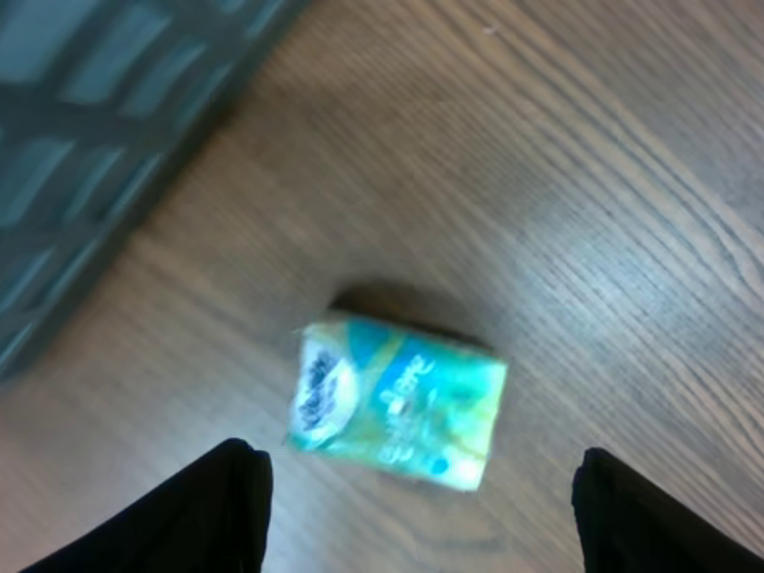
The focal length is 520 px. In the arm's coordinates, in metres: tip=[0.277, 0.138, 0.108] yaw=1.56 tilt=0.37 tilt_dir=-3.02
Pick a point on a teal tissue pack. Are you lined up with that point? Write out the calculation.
Teal tissue pack: at (398, 398)
Spot straight below the gripper: (426, 360)
Offset right in the picture ≈ -0.010 m
Offset up in the picture ≈ -0.014 m
Picture right, in the arm's axes = (cos(yaw), sin(yaw)) = (cos(1.56), sin(1.56)) = (0.011, 1.000)
Picture up, in the arm's axes = (-sin(yaw), cos(yaw)) = (-1.000, 0.011)
Move = offset right · picture right + offset up · picture up = -0.010 · (0.011, 1.000) + (-0.014) · (-1.000, 0.011) = (0.014, -0.010) m
New position = tip + move = (0.277, 0.138) + (0.014, -0.010) = (0.291, 0.128) m
Length of the move = √(0.014² + (-0.010)²) = 0.017 m
Lined up (within 0.02 m)? 0.017 < 0.02, so yes
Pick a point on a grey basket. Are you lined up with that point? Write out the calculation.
Grey basket: at (69, 93)
Spot straight below the gripper: (426, 360)
Offset right in the picture ≈ -0.077 m
Offset up in the picture ≈ 0.074 m
Picture right, in the arm's axes = (cos(yaw), sin(yaw)) = (cos(1.56), sin(1.56)) = (0.011, 1.000)
Picture up, in the arm's axes = (-sin(yaw), cos(yaw)) = (-1.000, 0.011)
Move = offset right · picture right + offset up · picture up = -0.077 · (0.011, 1.000) + 0.074 · (-1.000, 0.011) = (-0.075, -0.076) m
New position = tip + move = (0.277, 0.138) + (-0.075, -0.076) = (0.202, 0.062) m
Length of the move = √((-0.075)² + (-0.076)²) = 0.107 m
Lined up (within 0.02 m)? 0.107 ≥ 0.02, so no
